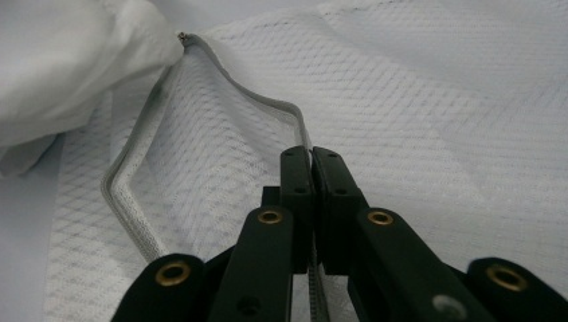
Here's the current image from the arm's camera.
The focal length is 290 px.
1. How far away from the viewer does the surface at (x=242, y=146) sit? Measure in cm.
approx. 14.7 cm
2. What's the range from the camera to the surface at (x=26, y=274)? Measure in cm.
approx. 12.4 cm
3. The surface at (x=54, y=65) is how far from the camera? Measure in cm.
approx. 9.1 cm
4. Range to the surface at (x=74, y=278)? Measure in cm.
approx. 12.1 cm
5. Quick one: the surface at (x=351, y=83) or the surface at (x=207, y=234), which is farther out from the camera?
the surface at (x=351, y=83)
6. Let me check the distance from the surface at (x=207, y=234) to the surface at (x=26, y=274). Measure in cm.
approx. 8.3 cm
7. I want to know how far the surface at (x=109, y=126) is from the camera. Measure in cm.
approx. 16.9 cm
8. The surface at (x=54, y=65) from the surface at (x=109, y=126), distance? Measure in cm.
approx. 8.3 cm
